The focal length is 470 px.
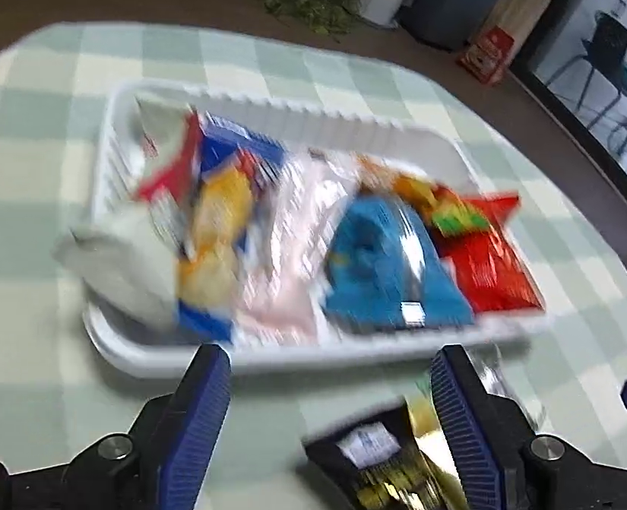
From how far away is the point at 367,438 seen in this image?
8.06 inches

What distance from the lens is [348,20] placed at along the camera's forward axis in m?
2.134

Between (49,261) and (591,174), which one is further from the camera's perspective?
(591,174)

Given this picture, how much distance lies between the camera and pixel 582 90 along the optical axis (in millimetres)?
2630

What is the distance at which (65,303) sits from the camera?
208 millimetres

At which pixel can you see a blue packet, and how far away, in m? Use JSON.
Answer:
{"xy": [383, 267], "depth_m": 0.261}

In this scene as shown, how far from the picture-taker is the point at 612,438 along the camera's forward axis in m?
0.287

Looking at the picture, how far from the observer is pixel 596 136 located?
8.259ft

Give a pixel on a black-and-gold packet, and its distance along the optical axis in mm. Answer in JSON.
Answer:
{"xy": [406, 479], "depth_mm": 193}

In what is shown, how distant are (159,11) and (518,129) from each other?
5.833 feet

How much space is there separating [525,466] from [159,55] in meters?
0.421

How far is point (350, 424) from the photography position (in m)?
0.210

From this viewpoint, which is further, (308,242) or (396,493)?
(308,242)

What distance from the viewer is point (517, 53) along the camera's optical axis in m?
2.671

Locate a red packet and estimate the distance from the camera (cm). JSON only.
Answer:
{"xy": [488, 259], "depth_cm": 29.3}

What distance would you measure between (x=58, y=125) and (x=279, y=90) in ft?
0.720

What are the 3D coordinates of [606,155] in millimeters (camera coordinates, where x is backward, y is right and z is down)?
(-2426, 1796, -602)

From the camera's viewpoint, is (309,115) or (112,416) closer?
(112,416)

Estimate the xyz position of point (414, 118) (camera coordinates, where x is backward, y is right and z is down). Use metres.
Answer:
(-0.508, 0.114, -0.154)

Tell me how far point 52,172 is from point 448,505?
288 mm
